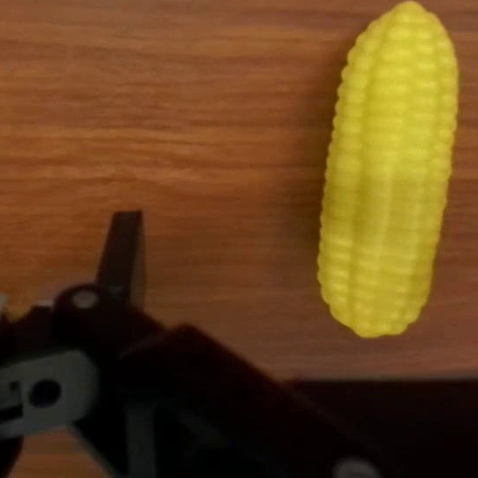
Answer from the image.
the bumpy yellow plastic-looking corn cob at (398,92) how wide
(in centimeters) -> The width across the bumpy yellow plastic-looking corn cob at (398,92) works out to 3.2 cm.
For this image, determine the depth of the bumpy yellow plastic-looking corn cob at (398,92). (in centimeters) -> The distance between the lens and the bumpy yellow plastic-looking corn cob at (398,92) is 16.4 cm.
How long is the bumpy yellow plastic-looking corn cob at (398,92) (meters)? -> Based on the photo, the length of the bumpy yellow plastic-looking corn cob at (398,92) is estimated at 0.091 m.
